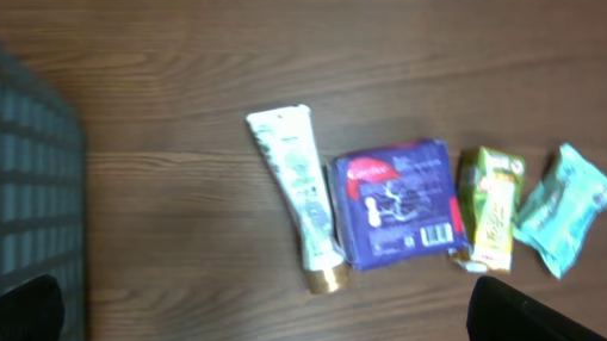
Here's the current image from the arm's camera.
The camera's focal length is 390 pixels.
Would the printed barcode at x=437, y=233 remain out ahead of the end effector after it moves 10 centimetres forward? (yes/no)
Yes.

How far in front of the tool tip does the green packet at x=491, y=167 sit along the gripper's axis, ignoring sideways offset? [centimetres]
31.0 centimetres.

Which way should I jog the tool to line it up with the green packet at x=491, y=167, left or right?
Right.

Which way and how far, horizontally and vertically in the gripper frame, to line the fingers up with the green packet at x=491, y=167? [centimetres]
Right by 25.8 centimetres, down by 12.2 centimetres.

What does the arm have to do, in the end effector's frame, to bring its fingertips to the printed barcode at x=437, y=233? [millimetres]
Right by 188 millimetres, down by 176 millimetres, forward by 262 millimetres.

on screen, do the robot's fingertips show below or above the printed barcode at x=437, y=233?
Below.

